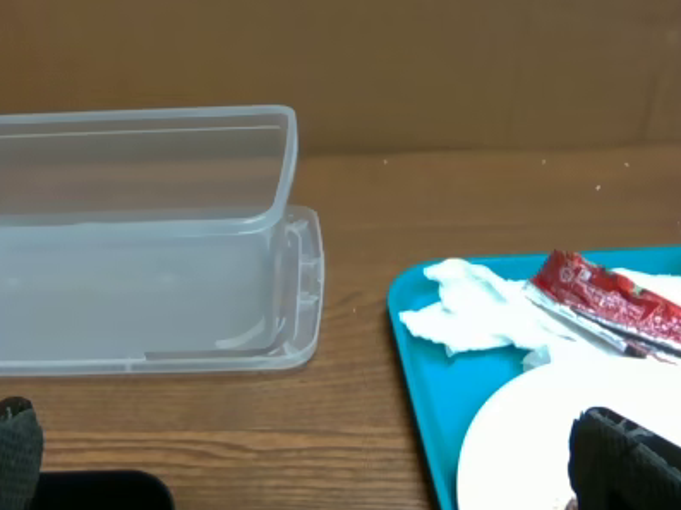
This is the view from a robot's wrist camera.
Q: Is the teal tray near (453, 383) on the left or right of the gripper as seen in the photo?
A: right
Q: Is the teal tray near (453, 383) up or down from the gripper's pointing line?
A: down
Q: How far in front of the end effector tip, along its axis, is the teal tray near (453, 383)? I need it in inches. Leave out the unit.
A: 6.8
